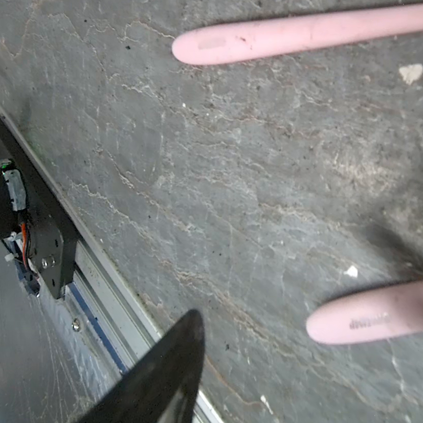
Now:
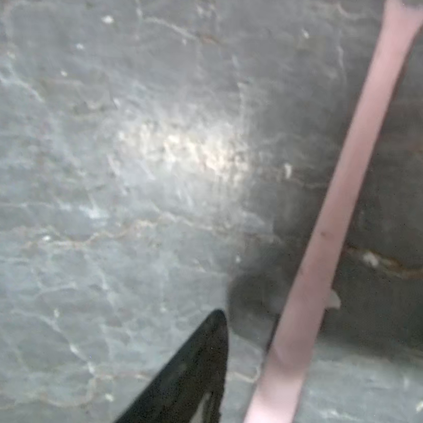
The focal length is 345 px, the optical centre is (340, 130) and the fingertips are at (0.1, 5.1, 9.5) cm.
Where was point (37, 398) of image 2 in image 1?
[349, 385]
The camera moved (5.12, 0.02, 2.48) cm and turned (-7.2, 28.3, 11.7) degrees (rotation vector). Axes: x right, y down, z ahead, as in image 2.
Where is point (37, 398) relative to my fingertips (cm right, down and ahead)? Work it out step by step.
Same point in image 1: (349, 385)
Lens distortion: small
With the camera's turn undone = (349, 385) rotated by (7.2, -28.3, -11.7) degrees = (224, 349)
Parallax in x = 224 - 37 = 187 px
Pixels from centre = 224 - 340 = -116 px
Depth = (focal length * move right - pixels from centre * move ahead) / parallax = (345 * 5.12 - (-116) * 2.48) / 187 = (1766.4 - (-287.68)) / 187 = 2054.08 / 187 = 11.0 cm
Right of the camera ~ -9.7 cm
Down from the camera ~ 8.0 cm
From the fingertips = (right, down, depth) - fingertips = (-9.7, 8.0, 11.0) - (0.1, 5.1, 9.5) = (-9.8, 2.9, 1.5) cm
If I closed now, would that point be between the fingertips? no
